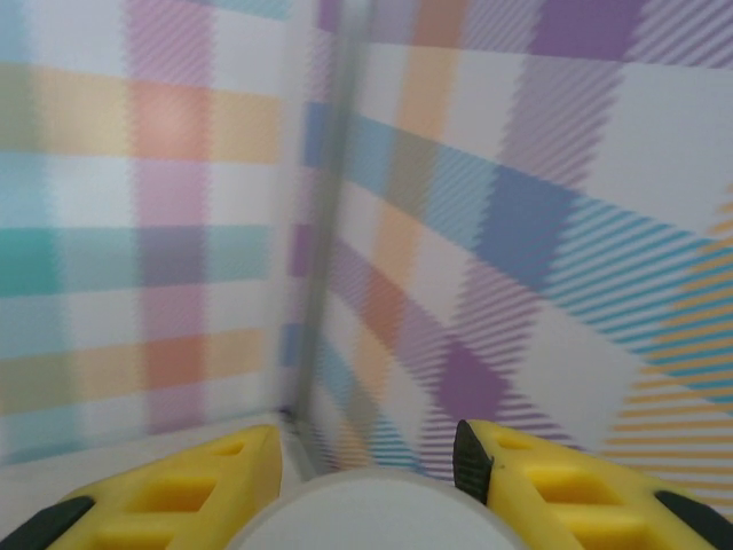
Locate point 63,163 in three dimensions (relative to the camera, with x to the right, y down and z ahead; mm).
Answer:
(-335, -128, 502)

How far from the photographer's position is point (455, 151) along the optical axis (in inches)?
17.50

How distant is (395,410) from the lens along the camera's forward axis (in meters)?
0.573

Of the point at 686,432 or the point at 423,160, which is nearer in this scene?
the point at 686,432

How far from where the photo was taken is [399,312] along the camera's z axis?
0.550m

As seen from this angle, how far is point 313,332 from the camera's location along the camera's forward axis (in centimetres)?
74.7

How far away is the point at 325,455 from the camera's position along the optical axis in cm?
74.9

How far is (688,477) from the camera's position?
279mm

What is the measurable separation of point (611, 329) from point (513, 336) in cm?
9.0

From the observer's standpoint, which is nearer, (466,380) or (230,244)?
(466,380)

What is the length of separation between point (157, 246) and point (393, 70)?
374 millimetres

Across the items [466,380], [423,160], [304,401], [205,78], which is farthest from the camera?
[304,401]

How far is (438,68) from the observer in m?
0.459

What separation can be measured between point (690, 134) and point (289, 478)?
0.638 meters

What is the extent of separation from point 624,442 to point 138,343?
0.600 metres

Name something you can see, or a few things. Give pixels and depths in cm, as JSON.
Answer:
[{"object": "corner post", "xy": [326, 206], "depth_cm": 65.6}]

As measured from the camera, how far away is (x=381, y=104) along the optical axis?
0.551m

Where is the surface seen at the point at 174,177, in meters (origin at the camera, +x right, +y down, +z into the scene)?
(-0.235, -0.126, 0.565)
